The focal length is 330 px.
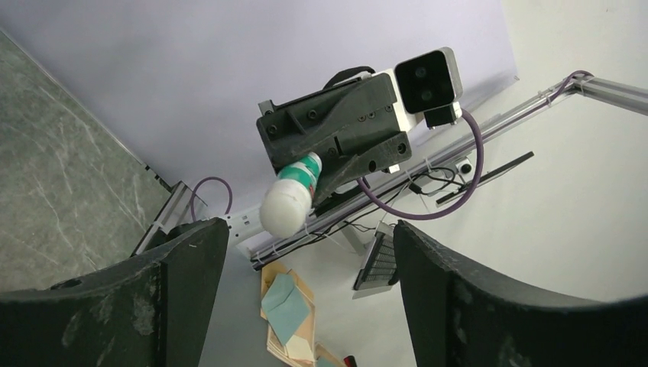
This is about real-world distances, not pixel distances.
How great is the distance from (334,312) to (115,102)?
1.09 m

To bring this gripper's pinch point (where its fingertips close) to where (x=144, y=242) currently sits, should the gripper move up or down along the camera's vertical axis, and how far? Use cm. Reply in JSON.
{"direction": "down", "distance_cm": 9.2}

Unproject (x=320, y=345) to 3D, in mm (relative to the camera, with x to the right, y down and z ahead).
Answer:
(-12, 718, 1479)

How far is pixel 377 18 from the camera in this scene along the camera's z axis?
0.70 metres

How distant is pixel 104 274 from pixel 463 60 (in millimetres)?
862

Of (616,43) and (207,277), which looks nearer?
(207,277)

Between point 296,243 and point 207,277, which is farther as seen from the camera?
point 296,243

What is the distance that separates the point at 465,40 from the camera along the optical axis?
0.75m

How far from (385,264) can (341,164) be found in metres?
0.72

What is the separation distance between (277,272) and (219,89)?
0.56 metres

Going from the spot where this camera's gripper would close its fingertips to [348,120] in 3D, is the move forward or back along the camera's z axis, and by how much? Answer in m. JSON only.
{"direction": "forward", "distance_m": 0.059}

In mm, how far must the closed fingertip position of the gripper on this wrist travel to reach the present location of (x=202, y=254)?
50

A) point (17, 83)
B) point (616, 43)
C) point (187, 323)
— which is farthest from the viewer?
point (616, 43)

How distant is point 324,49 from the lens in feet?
2.35

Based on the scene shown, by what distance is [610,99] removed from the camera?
25.39 inches

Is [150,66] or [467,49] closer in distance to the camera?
[150,66]

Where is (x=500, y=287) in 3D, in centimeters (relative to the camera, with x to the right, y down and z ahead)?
(4.0, 2.3, 7.4)

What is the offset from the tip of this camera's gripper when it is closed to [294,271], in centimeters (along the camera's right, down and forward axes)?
(-9.0, 27.1, 95.6)

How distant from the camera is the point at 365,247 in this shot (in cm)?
99.1

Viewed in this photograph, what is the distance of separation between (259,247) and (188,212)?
232 millimetres

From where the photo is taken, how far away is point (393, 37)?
72.5cm

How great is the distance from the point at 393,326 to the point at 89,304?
1580mm

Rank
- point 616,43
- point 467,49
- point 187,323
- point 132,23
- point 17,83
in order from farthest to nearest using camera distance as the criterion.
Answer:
point 616,43, point 467,49, point 132,23, point 17,83, point 187,323

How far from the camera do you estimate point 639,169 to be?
113.3cm

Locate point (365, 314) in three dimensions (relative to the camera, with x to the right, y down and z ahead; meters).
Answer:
(0.182, 0.553, 1.412)

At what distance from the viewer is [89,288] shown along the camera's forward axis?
0.07 meters

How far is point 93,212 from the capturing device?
0.57 m
